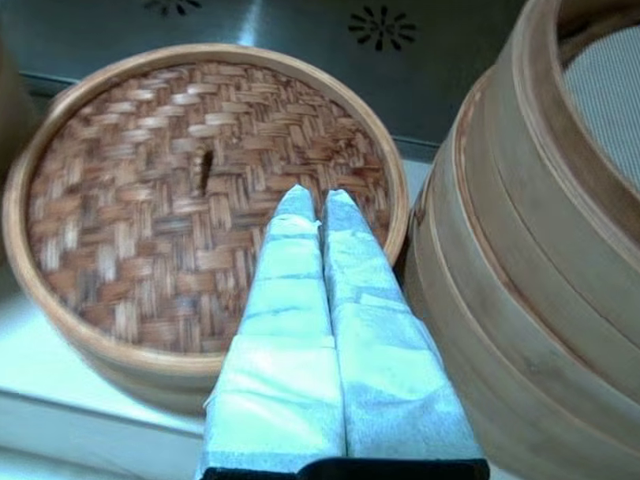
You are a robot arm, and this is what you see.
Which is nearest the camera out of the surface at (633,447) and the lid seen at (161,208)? The surface at (633,447).
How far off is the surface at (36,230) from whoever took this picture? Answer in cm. Approximately 31.5 cm.
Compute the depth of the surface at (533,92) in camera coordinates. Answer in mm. Approximately 221 mm.
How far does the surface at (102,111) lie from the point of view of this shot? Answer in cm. Approximately 36.4 cm.
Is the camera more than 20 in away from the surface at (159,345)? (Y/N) N.
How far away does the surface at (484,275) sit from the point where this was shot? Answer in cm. Approximately 26.3 cm.
